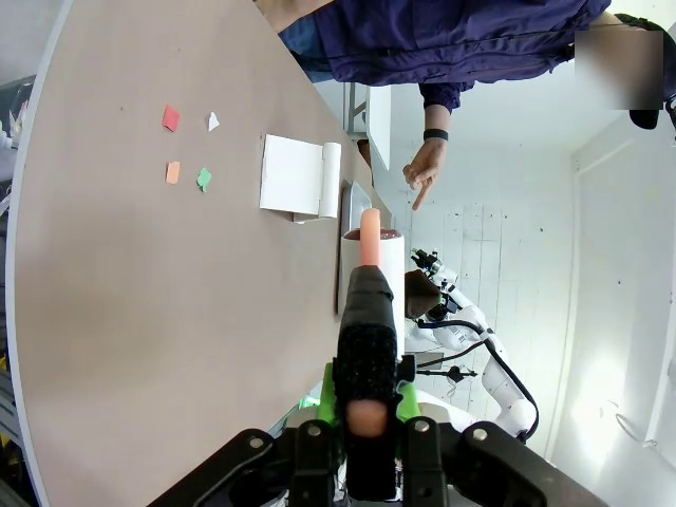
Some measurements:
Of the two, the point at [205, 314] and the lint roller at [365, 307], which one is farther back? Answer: I'd go with the point at [205, 314].
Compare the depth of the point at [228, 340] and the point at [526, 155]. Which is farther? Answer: The farther one is the point at [526, 155].
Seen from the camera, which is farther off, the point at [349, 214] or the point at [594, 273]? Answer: I think the point at [594, 273].
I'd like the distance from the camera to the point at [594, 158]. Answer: Close to 3.04 m.
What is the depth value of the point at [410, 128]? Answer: It's roughly 3.86 m from the lens.
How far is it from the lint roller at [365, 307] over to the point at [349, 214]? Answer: Straight line: 0.79 m.
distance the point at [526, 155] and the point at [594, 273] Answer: Approximately 1.45 m.
